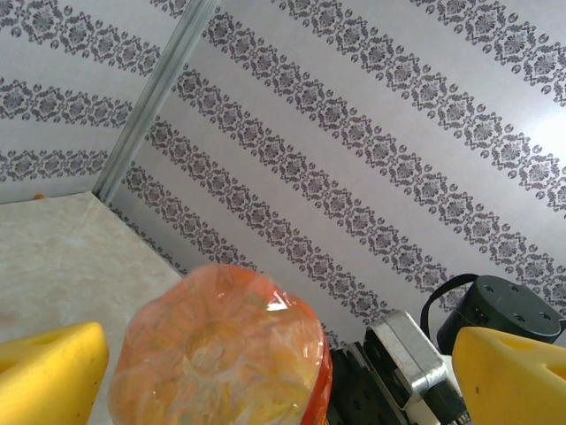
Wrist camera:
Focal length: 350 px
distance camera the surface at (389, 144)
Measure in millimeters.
667 mm
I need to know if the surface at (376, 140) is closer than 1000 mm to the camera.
Yes
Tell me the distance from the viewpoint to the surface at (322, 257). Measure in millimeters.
750 mm
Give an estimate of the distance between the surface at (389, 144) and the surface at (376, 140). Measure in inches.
1.0 in
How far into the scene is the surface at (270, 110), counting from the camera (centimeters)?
72.5 cm
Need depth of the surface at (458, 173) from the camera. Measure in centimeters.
64.0 cm
